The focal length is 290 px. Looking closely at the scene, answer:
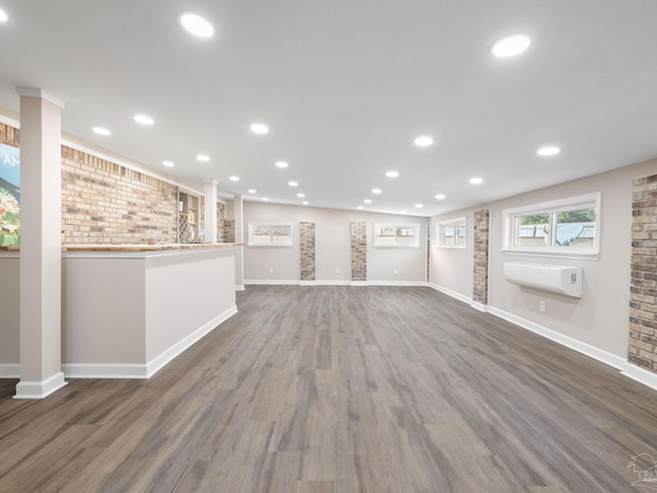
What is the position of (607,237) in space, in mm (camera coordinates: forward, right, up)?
(3335, 3153, 105)

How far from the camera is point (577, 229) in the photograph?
3.88 meters

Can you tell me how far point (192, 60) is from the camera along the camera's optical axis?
162 centimetres

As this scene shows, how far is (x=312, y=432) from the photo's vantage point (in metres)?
1.94

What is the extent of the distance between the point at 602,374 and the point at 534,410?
134cm

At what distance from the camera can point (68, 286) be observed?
259cm

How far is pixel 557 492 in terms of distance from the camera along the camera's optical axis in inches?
59.5

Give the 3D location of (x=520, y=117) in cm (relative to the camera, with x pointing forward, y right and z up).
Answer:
(209, 136, 92)

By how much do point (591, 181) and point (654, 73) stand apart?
8.33 ft

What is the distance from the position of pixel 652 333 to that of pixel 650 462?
1.56 metres

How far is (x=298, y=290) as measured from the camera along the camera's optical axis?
7.86m

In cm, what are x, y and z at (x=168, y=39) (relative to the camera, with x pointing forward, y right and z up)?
(146, -82, 105)

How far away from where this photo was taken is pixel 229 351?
3.38 meters

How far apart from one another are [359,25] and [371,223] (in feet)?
25.3

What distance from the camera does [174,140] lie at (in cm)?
309

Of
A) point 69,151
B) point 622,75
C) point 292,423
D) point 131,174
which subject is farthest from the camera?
point 131,174

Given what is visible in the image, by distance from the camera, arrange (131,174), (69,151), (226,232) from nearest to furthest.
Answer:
(69,151) < (131,174) < (226,232)

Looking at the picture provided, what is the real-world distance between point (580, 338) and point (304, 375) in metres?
3.41

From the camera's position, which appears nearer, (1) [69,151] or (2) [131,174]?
(1) [69,151]

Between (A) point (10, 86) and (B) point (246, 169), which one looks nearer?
(A) point (10, 86)

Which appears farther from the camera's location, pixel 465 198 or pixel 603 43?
pixel 465 198

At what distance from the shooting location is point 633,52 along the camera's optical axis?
4.45ft

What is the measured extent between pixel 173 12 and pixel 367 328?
410cm
